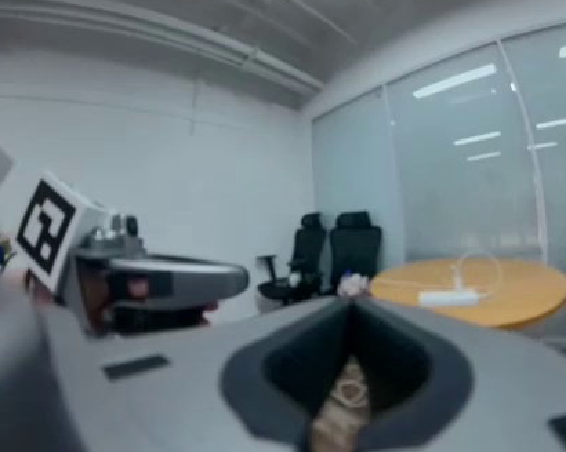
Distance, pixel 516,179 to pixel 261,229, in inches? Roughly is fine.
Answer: Just about 91 inches.
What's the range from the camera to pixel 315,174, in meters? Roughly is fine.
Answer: I'd say 2.40 meters.
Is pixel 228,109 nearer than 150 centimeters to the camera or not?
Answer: no
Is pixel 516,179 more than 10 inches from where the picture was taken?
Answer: yes
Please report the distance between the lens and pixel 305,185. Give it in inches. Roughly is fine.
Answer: Around 98 inches.
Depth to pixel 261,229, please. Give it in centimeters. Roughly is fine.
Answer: The camera is 230 centimeters from pixel 261,229.
